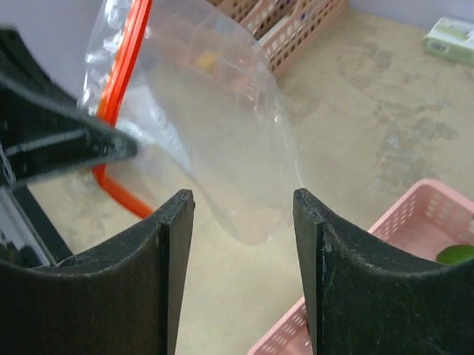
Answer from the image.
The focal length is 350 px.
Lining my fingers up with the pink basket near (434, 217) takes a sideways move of 24 centimetres to the right.
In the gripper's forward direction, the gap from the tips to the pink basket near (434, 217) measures 13 centimetres.
